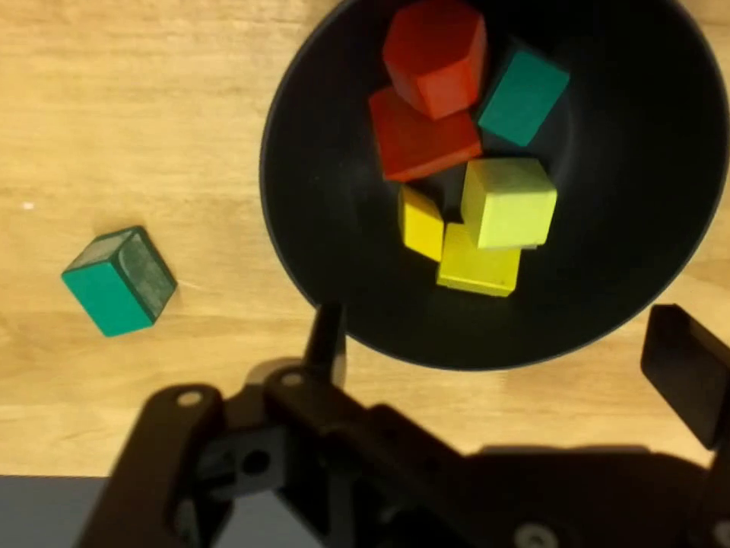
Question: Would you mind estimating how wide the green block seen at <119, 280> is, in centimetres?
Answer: 4.4 centimeters.

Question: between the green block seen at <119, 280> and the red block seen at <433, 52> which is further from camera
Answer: The green block.

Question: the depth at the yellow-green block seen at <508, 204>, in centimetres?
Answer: 23.6 centimeters.

